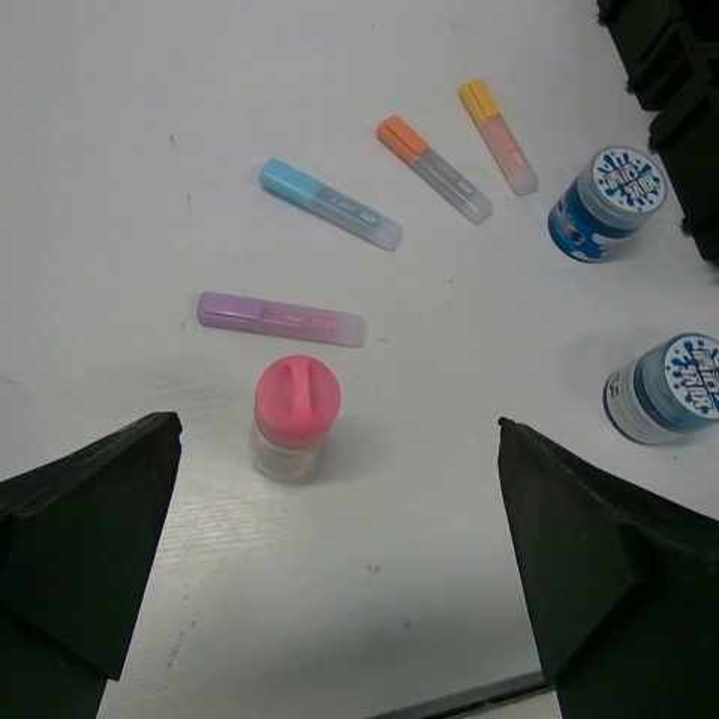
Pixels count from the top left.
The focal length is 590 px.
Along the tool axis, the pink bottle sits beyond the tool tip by 0.084 meters.
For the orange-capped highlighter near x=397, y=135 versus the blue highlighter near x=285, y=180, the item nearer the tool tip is the blue highlighter.
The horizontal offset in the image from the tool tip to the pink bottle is 0.024 meters to the left.
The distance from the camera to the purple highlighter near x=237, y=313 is 0.408 meters.
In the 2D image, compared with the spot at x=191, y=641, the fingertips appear higher.
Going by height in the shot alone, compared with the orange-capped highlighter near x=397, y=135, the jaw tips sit lower.
